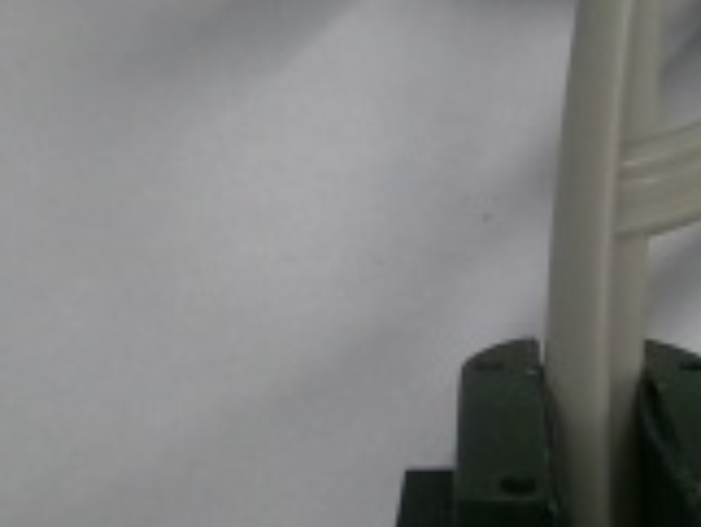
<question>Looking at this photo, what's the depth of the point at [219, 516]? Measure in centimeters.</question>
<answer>11.2 cm.</answer>
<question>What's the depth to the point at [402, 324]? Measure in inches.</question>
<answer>4.6 in.</answer>
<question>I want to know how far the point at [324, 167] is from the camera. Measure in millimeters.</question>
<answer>124 mm.</answer>
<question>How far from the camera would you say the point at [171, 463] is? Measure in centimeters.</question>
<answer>11.4 cm.</answer>
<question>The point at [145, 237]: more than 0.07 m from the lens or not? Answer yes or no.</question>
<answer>Yes.</answer>
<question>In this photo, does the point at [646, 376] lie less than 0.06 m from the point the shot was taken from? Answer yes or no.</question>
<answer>No.</answer>
